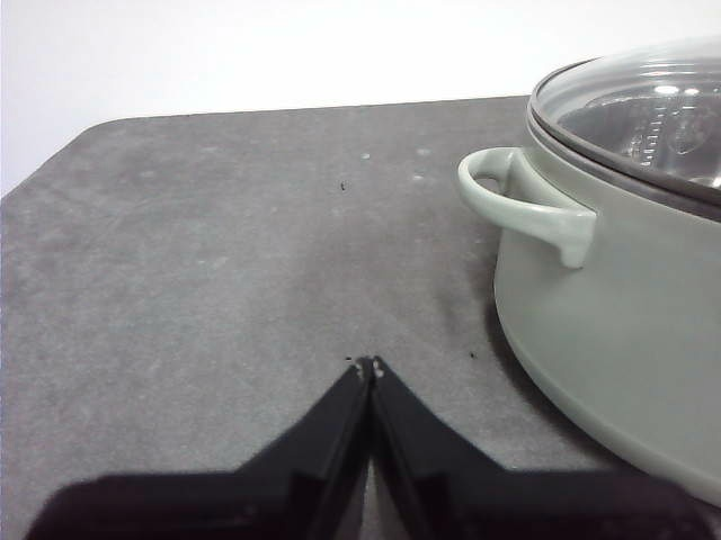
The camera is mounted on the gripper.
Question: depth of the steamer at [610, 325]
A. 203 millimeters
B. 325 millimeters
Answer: A

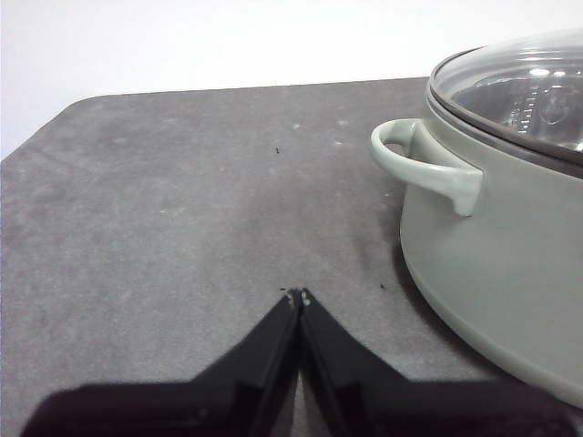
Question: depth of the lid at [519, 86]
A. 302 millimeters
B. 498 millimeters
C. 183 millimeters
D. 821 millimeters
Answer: A

